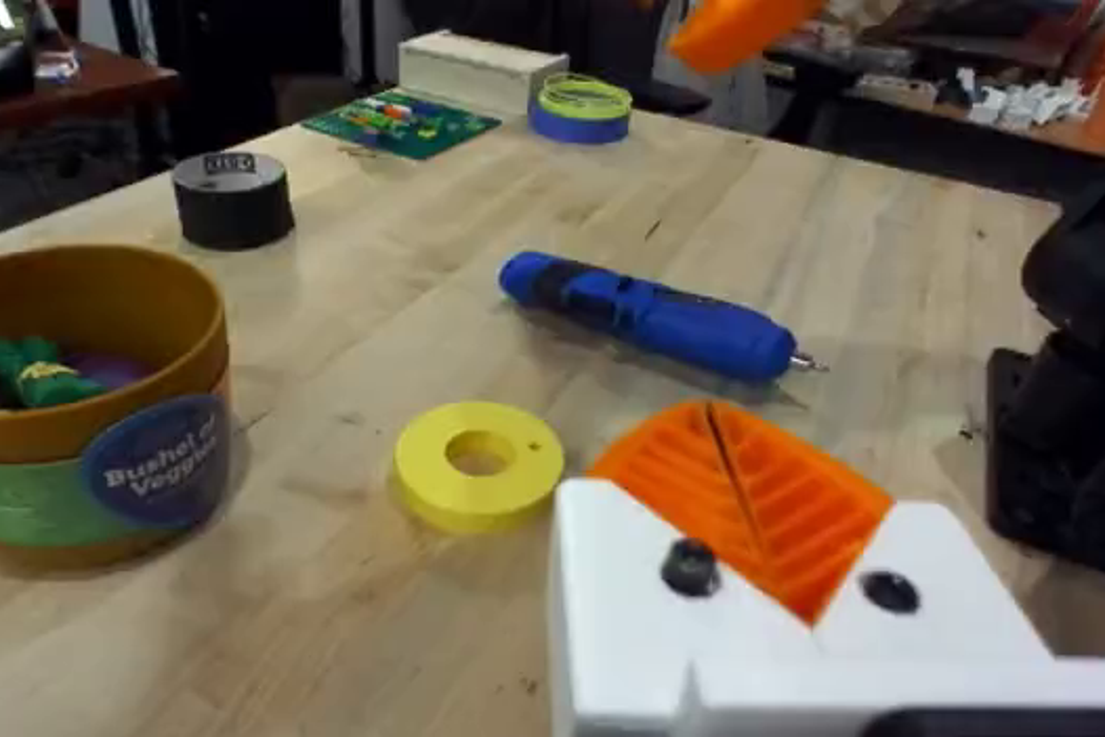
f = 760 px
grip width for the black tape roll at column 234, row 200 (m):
0.081
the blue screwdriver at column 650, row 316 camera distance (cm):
49.5
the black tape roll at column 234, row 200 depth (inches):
22.4
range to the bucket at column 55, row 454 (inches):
11.2
